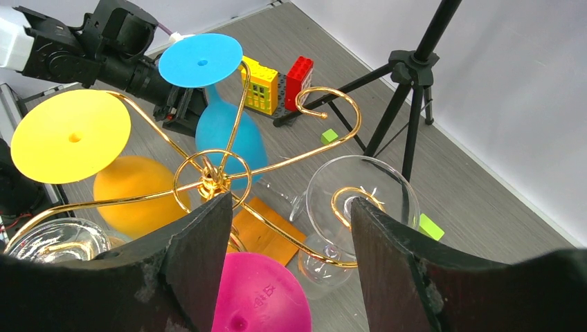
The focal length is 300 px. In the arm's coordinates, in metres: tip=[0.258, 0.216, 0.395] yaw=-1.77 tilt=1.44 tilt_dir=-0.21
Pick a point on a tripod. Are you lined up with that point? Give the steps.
Tripod: at (408, 66)
Going straight down, the gripper lands at: (273, 305)
Gap right in the picture ≈ 0.156 m
Gap up in the picture ≈ 0.243 m
Picture right, in the arm's axes = (cos(yaw), sin(yaw)) = (cos(-1.77), sin(-1.77)) = (-0.198, -0.980)
Picture up, in the arm's axes = (-sin(yaw), cos(yaw)) = (0.980, -0.198)
Move = gap right × picture right + gap up × picture up = 0.156 × (-0.198, -0.980) + 0.243 × (0.980, -0.198) = (0.207, -0.201) m
New position = tip + move = (0.258, 0.216) + (0.207, -0.201) = (0.465, 0.015) m
Distance to move = √(0.207² + (-0.201)²) = 0.289 m
Lined up (within 0.02 m)? 0.289 ≥ 0.02, so no
